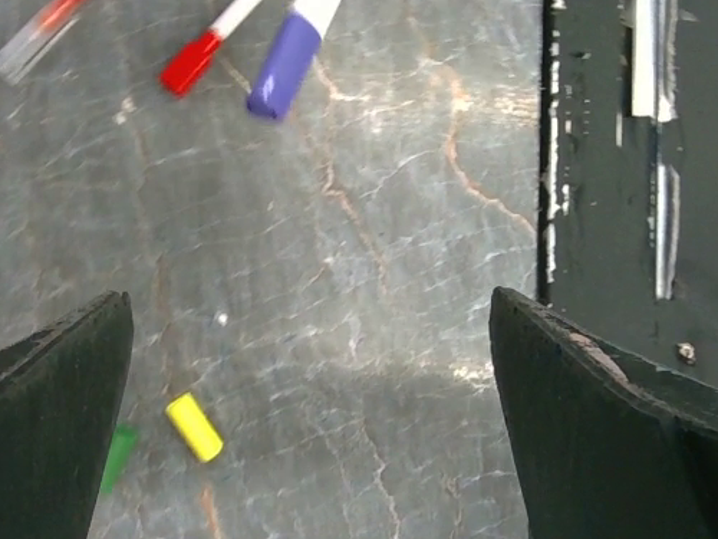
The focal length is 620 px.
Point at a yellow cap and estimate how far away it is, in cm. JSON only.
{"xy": [187, 416], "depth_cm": 28.6}
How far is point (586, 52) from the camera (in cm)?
33.0
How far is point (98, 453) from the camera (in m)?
0.124
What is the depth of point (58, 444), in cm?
10.5
